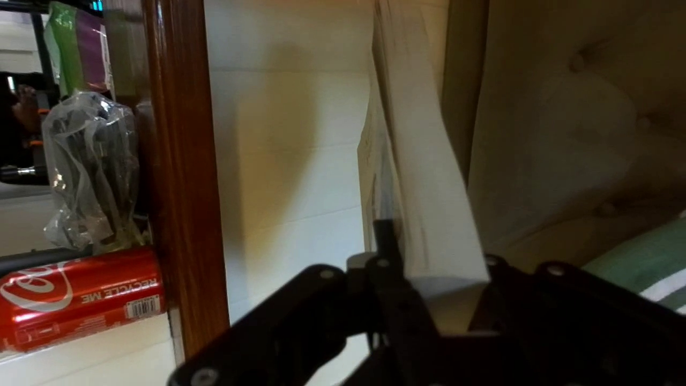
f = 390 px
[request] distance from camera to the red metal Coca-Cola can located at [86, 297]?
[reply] 31.6 centimeters
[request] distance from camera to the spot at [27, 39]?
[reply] 236.3 centimeters
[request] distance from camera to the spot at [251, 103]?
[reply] 39.3 centimeters
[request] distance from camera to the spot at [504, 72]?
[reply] 47.6 centimeters
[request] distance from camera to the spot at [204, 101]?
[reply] 30.1 centimeters
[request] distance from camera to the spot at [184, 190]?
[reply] 31.1 centimeters
